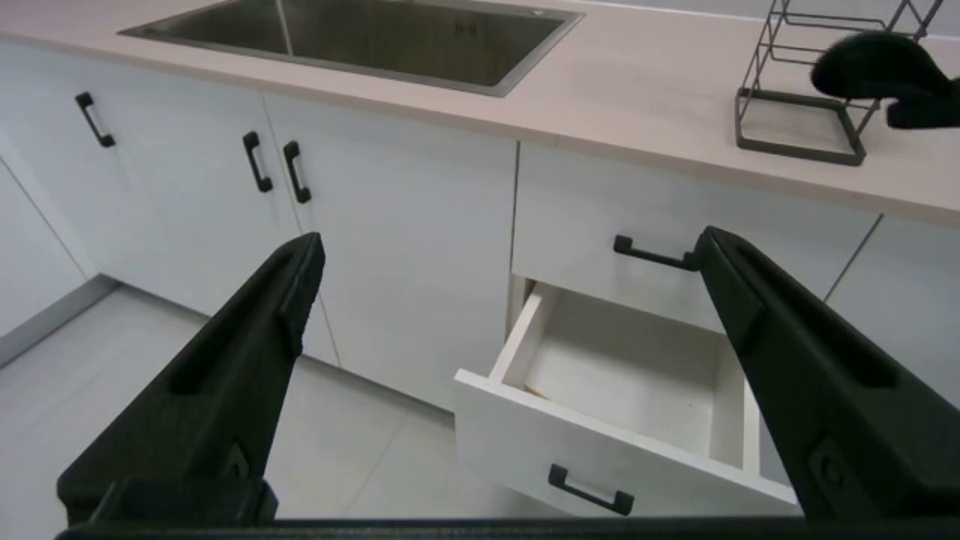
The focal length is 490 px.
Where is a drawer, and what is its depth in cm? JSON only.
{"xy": [611, 410], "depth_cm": 74.2}
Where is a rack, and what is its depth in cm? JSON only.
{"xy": [837, 156], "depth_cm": 48.2}
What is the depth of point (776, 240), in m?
0.53
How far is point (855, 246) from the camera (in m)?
0.50
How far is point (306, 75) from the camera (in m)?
0.65
